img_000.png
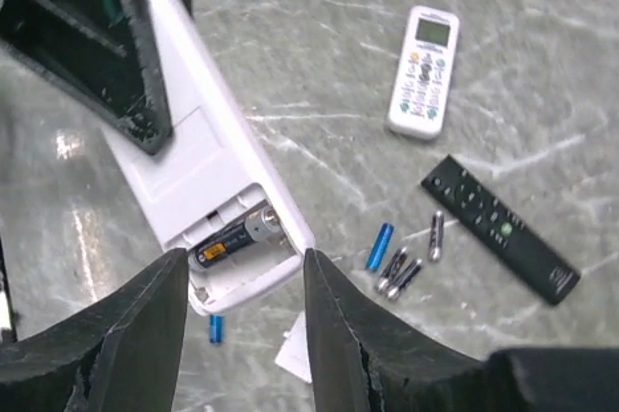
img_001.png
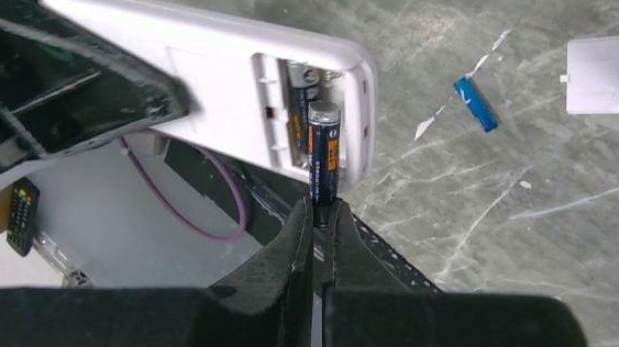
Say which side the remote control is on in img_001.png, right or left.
left
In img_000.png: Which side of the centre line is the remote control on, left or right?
right
